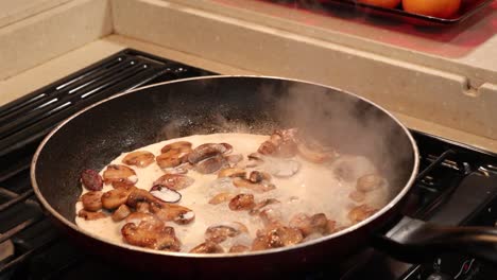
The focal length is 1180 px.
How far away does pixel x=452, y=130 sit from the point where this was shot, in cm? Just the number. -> 106.7
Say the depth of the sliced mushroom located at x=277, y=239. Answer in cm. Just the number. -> 86.7
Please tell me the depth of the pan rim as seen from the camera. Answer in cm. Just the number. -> 80.0
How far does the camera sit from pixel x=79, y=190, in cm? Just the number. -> 98.6
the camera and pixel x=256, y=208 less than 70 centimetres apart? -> Nope.
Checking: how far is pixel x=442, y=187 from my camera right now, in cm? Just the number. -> 98.0
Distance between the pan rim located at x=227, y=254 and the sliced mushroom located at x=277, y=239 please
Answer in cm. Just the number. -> 7.6
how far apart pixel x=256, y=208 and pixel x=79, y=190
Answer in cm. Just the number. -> 15.8
